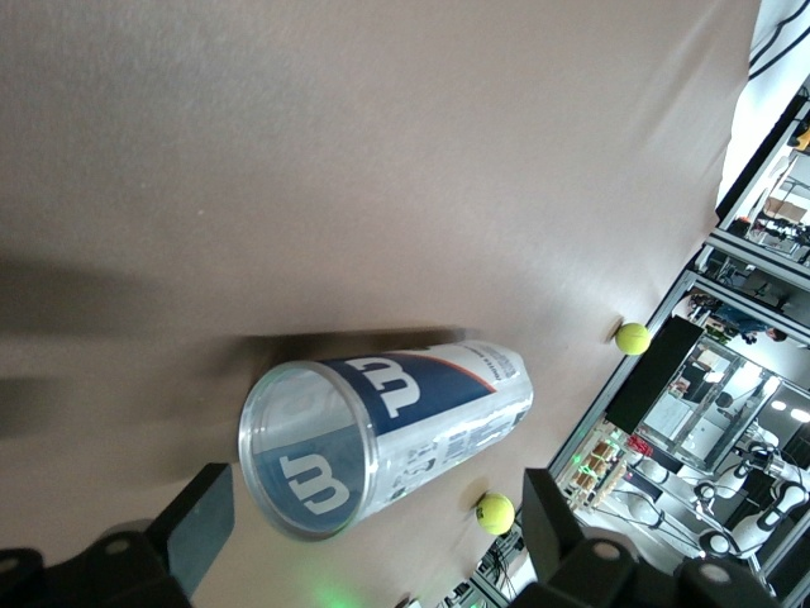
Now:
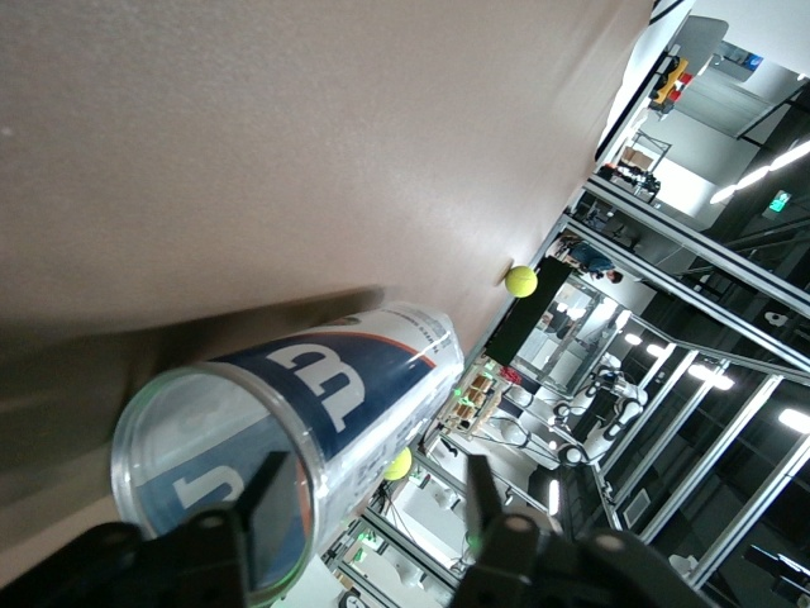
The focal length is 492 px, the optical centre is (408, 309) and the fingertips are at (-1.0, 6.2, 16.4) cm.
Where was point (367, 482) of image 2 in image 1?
[416, 466]
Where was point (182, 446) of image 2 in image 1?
[288, 427]
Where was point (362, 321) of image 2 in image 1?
[432, 349]
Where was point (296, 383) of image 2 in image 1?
[363, 379]
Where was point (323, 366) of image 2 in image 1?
[387, 372]
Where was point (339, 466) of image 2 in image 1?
[390, 446]
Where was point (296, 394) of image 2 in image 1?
[362, 387]
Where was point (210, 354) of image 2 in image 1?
[310, 359]
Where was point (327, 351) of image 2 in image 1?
[393, 363]
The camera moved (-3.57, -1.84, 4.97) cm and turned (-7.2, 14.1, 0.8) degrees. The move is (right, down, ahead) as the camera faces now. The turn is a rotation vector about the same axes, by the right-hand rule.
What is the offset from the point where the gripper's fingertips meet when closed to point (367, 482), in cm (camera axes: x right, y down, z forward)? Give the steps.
In image 1: (416, 466)
Lens distortion: small
Corrected for the turn = (416, 466) rotated by (7.2, -14.1, -0.8) degrees = (296, 404)
Parallax in y = 404 − 482 = -78 px
Pixels from centre = 404 − 309 = 95 px
Depth = (focal length × move down − pixels from centre × move ahead) / parallax = (492 × (-1.84) − 95 × 4.97) / (-78) = (-905.28 − 472.15) / (-78) = -1377.43 / (-78) = 17.7 cm
Right of the camera = (x − centre x) × depth / focal length = (367 − 408) × 17.7 / 492 = -1.5 cm
Down from the camera = (y − centre y) × depth / focal length = (482 − 309) × 17.7 / 492 = 6.2 cm
Offset = (right, down, depth) − fingertips = (-1.5, 6.2, 17.7) − (-1.0, 6.2, 16.4) = (-0.5, 0.0, 1.3) cm
Between the fingers? maybe
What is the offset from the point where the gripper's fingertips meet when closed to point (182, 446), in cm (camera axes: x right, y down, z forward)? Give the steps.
In image 1: (288, 427)
Lens distortion: small
Corrected for the turn = (288, 427) rotated by (7.2, -14.1, -0.8) degrees = (155, 374)
Parallax in y = 374 − 446 = -72 px
Pixels from centre = 374 − 309 = 65 px
Depth = (focal length × move down − pixels from centre × move ahead) / parallax = (492 × (-1.84) − 65 × 4.97) / (-72) = (-905.28 − 323.05) / (-72) = -1228.33 / (-72) = 17.1 cm
Right of the camera = (x − centre x) × depth / focal length = (182 − 408) × 17.1 / 492 = -7.9 cm
Down from the camera = (y − centre y) × depth / focal length = (446 − 309) × 17.1 / 492 = 4.8 cm
Offset = (right, down, depth) − fingertips = (-7.9, 4.8, 17.1) − (-1.0, 6.2, 16.4) = (-6.9, -1.4, 0.7) cm
Between the fingers? no
